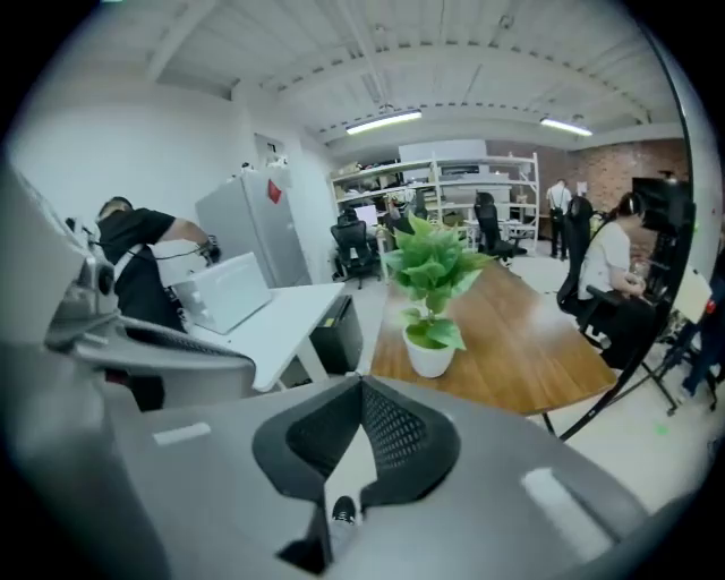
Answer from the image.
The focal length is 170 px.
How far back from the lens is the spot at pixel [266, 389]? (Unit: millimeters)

331

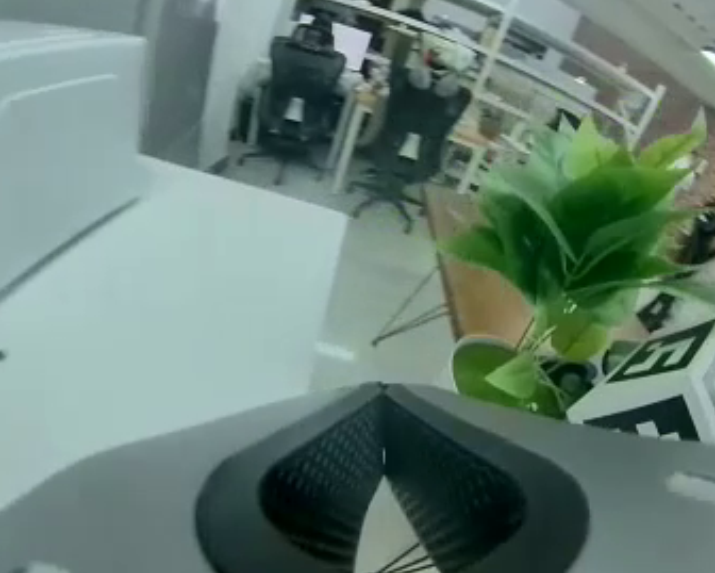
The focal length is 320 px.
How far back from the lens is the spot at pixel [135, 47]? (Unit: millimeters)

290

